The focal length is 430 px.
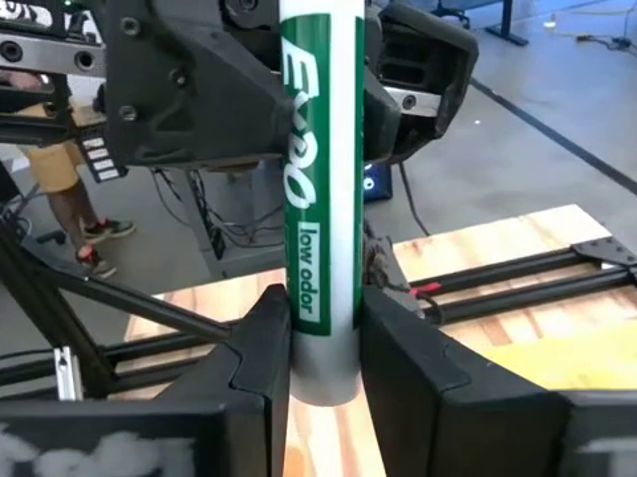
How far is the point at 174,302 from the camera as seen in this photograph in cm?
70.3

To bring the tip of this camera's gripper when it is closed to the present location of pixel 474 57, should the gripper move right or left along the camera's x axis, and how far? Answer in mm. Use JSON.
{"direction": "right", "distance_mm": 60}

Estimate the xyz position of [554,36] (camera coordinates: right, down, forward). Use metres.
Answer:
(2.185, -1.886, 4.133)

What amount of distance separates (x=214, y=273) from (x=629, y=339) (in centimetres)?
147.5

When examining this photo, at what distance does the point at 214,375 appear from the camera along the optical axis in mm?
63

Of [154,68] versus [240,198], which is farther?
[240,198]

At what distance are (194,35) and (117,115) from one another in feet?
0.12

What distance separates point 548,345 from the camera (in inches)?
21.16

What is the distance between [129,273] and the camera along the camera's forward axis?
2.13m

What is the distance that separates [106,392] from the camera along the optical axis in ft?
1.85

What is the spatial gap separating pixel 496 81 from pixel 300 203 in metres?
3.86

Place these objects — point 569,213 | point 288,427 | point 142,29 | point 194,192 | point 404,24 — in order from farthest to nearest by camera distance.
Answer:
point 194,192 → point 569,213 → point 288,427 → point 404,24 → point 142,29

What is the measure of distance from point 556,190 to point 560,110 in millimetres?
1007

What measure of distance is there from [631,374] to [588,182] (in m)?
2.04

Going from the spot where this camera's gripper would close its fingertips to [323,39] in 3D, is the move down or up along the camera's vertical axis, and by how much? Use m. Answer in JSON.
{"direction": "up", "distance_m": 0.056}

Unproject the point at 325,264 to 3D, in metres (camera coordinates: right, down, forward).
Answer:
(0.001, 0.005, 0.091)

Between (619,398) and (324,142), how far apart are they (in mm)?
63

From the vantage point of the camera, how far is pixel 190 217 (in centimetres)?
162.7

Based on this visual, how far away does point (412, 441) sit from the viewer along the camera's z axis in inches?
2.90

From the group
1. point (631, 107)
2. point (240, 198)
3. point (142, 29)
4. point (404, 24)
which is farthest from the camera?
point (631, 107)

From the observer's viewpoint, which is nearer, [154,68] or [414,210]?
[154,68]

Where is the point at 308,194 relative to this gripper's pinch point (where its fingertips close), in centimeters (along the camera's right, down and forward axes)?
(-0.5, -2.7, -2.1)

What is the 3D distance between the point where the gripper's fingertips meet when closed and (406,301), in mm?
490

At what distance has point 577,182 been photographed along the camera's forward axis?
2232mm

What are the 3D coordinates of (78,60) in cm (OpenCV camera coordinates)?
(-7.5, -5.6, 12.9)

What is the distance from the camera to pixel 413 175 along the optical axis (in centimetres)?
254.3

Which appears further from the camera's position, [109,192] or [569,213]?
[109,192]
